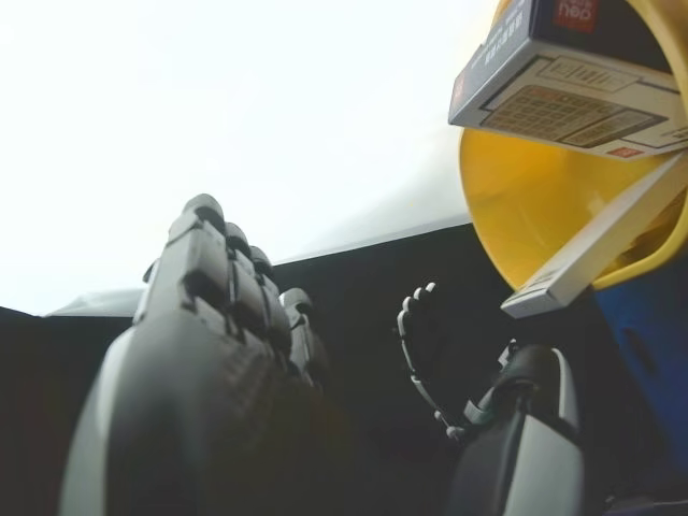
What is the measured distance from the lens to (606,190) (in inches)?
11.74

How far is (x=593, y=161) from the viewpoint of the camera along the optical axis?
11.73 inches

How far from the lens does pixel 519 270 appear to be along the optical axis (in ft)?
1.11

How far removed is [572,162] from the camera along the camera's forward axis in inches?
12.26

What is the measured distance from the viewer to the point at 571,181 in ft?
1.04
